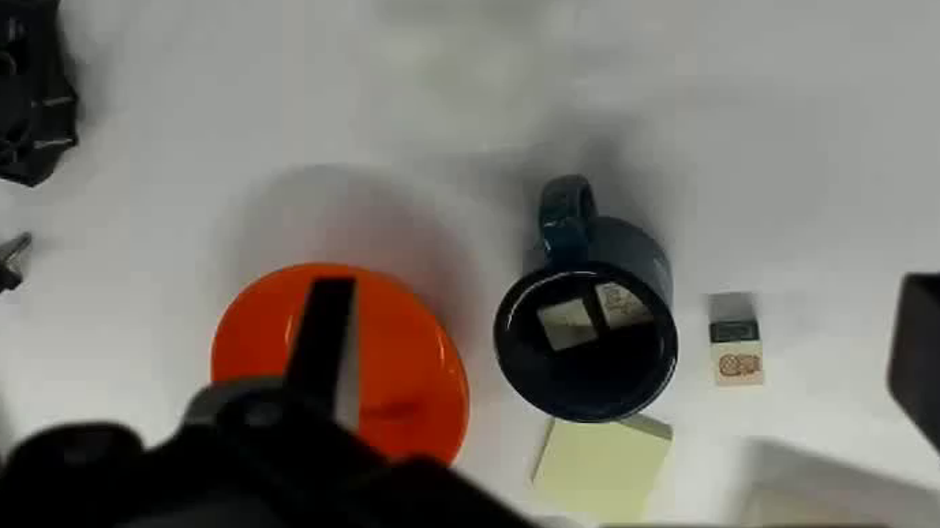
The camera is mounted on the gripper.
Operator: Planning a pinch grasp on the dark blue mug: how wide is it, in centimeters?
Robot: approx. 9.0 centimeters
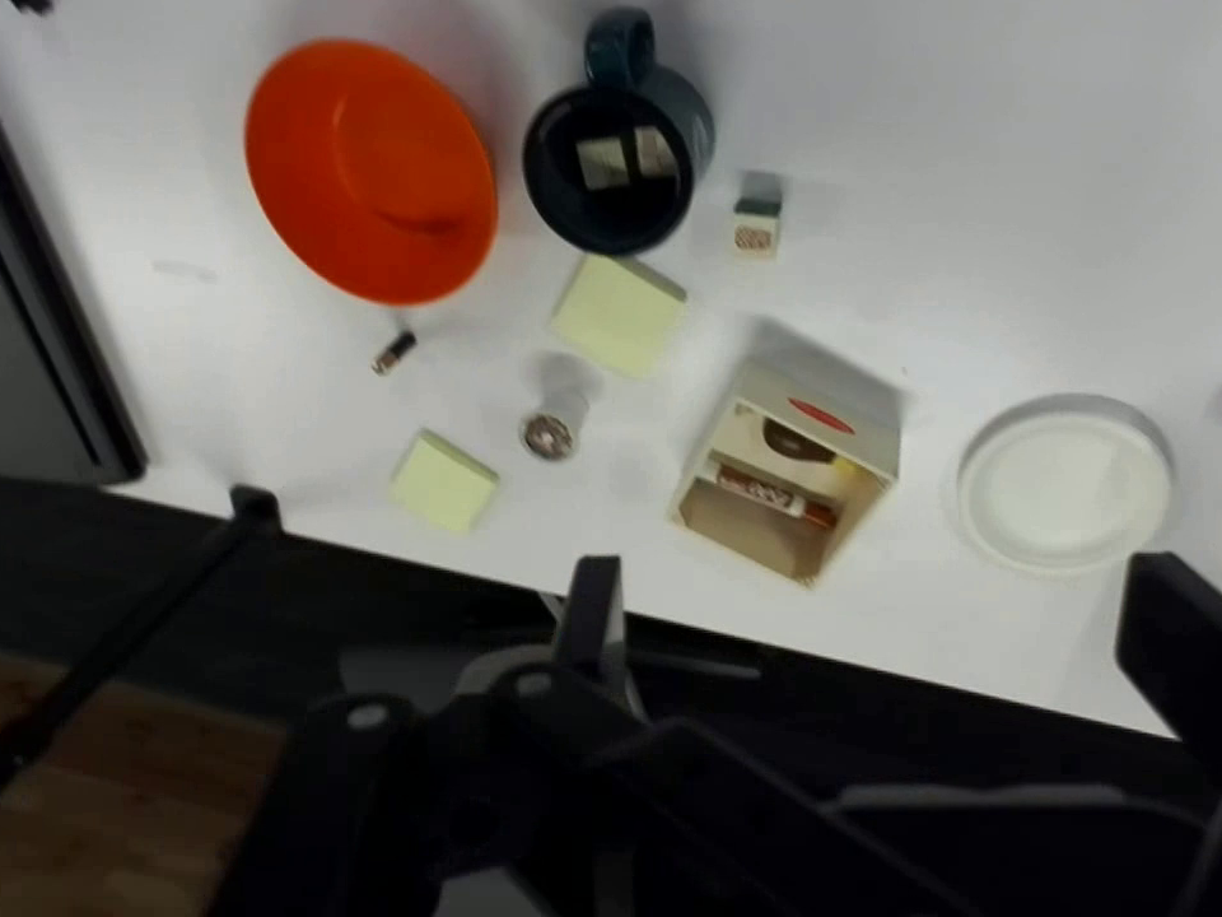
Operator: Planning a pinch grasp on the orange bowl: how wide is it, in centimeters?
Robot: approx. 15.4 centimeters
